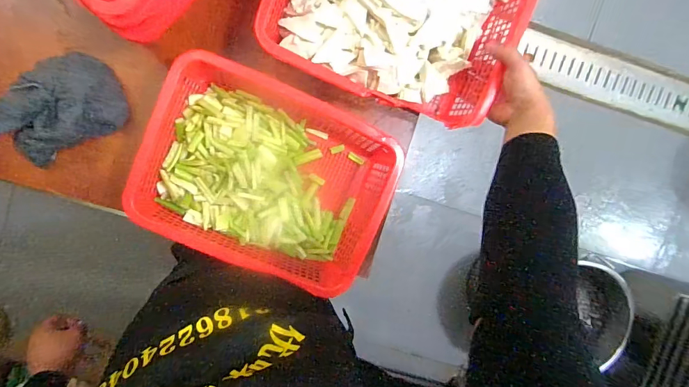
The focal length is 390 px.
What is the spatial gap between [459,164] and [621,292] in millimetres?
663

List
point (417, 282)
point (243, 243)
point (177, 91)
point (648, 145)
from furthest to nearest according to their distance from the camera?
1. point (648, 145)
2. point (417, 282)
3. point (243, 243)
4. point (177, 91)

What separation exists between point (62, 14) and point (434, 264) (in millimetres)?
1372

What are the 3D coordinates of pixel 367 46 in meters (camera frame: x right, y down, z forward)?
(0.032, -0.213, 0.589)

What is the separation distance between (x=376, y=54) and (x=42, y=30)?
0.515 m

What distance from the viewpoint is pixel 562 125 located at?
1756 millimetres

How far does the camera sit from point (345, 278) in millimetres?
616

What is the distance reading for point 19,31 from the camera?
58.2cm

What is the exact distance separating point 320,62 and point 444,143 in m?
1.046

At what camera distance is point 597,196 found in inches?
67.95

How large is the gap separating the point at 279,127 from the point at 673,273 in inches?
81.18

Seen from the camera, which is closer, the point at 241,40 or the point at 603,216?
the point at 241,40

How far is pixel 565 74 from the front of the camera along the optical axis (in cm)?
165.4

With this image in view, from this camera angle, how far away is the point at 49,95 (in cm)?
54.4

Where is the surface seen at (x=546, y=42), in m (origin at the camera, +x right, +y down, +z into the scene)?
(0.767, -0.576, 1.598)

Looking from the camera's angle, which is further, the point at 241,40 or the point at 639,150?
the point at 639,150

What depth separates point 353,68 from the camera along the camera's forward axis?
23.83 inches

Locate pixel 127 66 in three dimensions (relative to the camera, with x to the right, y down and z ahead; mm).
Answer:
(-346, -201, 609)

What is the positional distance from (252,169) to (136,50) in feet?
0.850

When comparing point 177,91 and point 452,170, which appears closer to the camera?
point 177,91

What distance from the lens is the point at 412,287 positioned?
61.18 inches

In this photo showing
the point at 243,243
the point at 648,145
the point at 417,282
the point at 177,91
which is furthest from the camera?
the point at 648,145

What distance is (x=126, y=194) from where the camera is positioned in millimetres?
533
